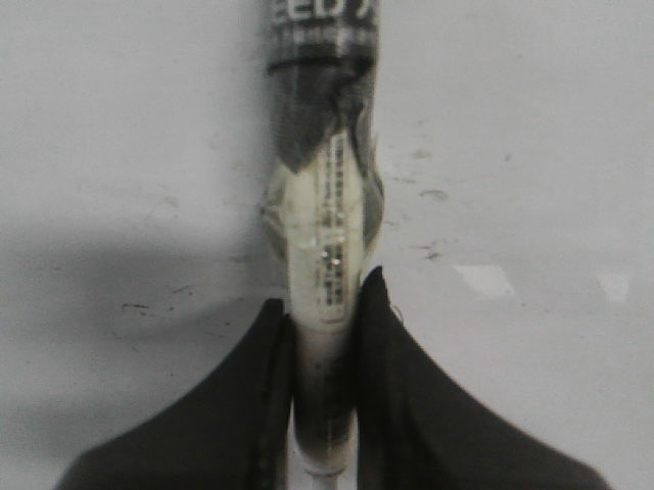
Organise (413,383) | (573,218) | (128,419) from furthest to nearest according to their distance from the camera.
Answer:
(128,419), (573,218), (413,383)

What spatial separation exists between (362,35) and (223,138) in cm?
4.4

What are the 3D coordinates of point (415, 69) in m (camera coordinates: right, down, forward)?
(0.019, -0.034, 0.112)

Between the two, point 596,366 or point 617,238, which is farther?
point 596,366

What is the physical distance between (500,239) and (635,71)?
49 mm

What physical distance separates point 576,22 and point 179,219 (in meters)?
0.105

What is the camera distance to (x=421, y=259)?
5.41 inches

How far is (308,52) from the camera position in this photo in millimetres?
93

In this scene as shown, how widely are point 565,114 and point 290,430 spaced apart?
103 millimetres

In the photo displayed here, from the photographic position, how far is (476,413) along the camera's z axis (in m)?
0.076

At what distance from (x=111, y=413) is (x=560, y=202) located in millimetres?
161

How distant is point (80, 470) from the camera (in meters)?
0.054

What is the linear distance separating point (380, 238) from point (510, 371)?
2.50 inches

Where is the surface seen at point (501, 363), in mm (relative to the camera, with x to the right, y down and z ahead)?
(53, 44, 155)

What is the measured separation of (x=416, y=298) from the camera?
0.144 m

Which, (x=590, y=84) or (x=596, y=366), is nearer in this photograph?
(x=590, y=84)

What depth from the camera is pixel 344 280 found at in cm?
10.6

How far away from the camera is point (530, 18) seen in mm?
105

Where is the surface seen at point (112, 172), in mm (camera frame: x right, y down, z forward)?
(-55, -13, 129)

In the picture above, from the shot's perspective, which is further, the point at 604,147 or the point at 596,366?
the point at 596,366

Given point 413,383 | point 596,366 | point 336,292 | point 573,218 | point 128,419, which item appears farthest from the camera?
point 128,419

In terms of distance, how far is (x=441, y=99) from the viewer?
0.115 metres

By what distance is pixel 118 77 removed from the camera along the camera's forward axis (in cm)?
11.5
